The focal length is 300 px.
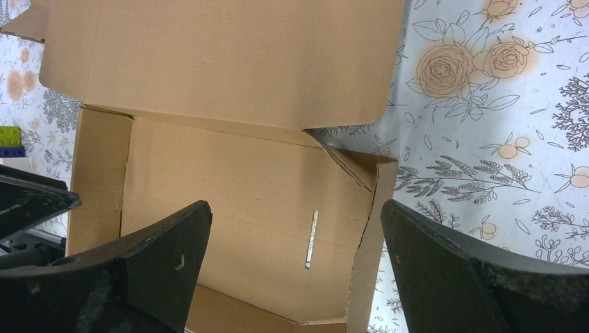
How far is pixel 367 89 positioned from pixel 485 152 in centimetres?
10.6

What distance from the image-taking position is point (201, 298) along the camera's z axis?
0.324 m

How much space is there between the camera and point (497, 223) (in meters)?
0.227

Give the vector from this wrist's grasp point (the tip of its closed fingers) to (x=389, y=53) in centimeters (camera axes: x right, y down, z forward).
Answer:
(6.3, -9.7, 5.4)

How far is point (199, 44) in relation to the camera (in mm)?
258

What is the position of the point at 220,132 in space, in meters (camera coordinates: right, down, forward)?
(-0.082, -0.040, 0.321)

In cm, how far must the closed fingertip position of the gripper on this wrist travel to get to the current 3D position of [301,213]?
14.4

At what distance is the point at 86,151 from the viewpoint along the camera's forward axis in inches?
12.89

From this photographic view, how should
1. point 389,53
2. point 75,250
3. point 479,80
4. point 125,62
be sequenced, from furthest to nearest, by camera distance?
point 75,250
point 125,62
point 479,80
point 389,53

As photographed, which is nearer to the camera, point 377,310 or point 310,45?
point 310,45

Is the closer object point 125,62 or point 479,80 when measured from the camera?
point 479,80

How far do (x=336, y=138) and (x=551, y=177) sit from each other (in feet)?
0.529

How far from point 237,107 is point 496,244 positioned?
228mm

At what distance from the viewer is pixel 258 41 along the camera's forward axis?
0.236 meters

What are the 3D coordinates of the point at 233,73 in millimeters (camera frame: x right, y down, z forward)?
(-52, -78, 243)

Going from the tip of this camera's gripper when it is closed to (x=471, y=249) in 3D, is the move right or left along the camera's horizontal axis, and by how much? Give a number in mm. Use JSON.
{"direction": "right", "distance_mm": 50}

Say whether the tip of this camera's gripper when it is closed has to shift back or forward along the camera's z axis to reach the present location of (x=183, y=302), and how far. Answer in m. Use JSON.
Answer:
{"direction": "back", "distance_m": 0.034}

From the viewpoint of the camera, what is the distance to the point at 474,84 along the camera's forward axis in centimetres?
22.6

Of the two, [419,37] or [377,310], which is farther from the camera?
[377,310]

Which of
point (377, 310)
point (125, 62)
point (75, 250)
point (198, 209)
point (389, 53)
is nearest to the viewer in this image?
point (198, 209)

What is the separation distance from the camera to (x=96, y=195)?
0.346m

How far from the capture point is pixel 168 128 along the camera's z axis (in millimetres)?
349

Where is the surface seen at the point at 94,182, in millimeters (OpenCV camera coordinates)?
(-233, 15, 343)

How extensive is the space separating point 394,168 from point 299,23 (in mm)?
134

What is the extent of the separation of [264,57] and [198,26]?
0.078 meters

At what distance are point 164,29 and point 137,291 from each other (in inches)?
10.45

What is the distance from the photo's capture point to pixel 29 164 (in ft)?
1.545
